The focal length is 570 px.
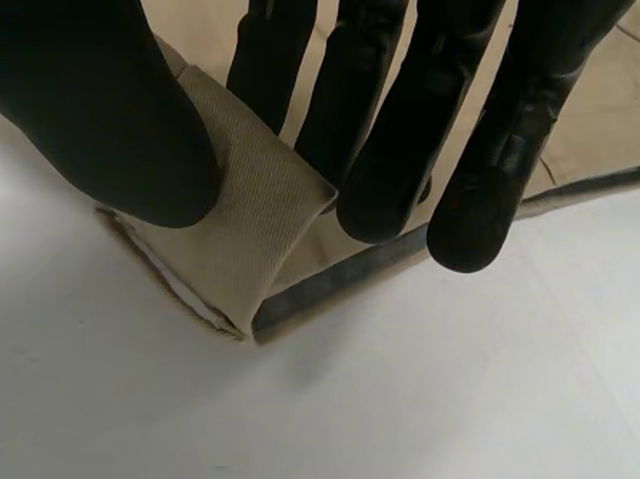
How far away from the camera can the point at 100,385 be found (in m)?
0.153

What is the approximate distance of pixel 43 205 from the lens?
16.5 cm

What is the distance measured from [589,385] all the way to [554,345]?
23 millimetres

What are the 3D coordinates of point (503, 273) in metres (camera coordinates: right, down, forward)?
(0.078, 0.015, 0.245)

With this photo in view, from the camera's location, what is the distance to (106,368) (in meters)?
0.156

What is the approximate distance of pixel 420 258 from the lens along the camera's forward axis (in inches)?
8.86

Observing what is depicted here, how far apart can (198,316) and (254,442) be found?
1.64 inches

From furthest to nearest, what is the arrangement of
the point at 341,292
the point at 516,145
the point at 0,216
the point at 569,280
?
the point at 569,280 > the point at 341,292 > the point at 0,216 > the point at 516,145

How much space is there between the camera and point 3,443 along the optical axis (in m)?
0.138

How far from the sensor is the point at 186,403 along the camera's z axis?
16.2cm

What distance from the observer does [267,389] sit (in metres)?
0.175

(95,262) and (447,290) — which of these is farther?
(447,290)

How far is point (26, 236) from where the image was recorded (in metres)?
0.160

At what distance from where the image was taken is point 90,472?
144 millimetres

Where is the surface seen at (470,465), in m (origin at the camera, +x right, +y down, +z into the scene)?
(0.053, 0.080, 0.199)

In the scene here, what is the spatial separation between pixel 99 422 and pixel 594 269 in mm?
231

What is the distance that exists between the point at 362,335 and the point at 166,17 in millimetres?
138

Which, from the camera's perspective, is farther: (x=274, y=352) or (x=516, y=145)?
(x=274, y=352)

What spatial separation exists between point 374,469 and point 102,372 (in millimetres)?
91

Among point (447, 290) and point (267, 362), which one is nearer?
point (267, 362)

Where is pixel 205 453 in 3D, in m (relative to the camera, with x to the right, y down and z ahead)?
(-0.033, 0.062, 0.159)

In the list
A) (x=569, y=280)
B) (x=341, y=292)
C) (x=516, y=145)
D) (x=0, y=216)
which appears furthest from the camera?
(x=569, y=280)

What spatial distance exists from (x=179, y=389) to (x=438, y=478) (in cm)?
9.4
